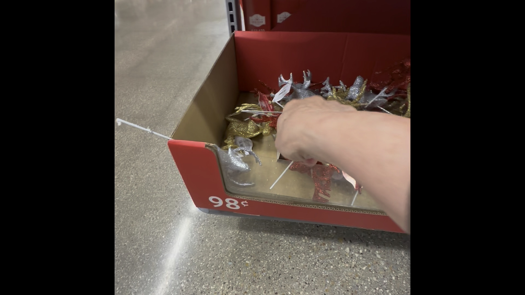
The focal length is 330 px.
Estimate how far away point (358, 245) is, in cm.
70.4
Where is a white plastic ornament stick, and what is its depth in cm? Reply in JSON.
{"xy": [140, 128], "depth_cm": 57.7}
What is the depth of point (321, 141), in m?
0.392
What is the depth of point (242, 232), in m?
0.738
